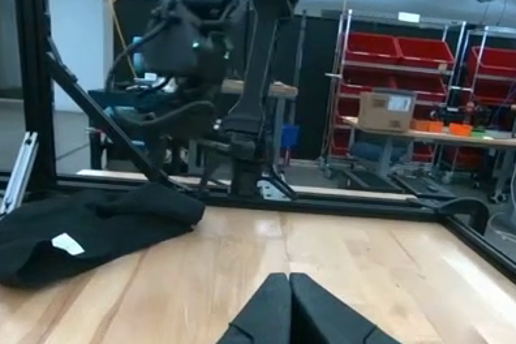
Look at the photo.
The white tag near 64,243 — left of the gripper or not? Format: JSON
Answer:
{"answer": true}
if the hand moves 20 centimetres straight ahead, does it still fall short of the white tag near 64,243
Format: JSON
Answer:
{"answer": true}
